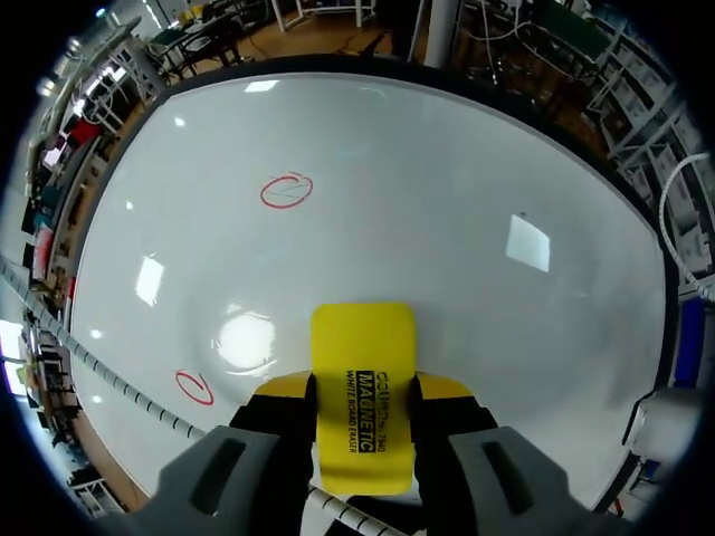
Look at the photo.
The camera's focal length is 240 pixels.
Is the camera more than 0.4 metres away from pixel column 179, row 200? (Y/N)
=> N.
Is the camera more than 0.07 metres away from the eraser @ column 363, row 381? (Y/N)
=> Y.
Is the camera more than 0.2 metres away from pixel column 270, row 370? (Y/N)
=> N.
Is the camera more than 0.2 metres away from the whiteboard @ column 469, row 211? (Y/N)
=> N.
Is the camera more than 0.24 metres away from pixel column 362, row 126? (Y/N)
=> N.
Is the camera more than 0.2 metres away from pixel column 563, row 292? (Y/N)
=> N.
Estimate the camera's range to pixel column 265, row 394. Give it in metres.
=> 0.076
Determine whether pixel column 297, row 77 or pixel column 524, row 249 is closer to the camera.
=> pixel column 524, row 249
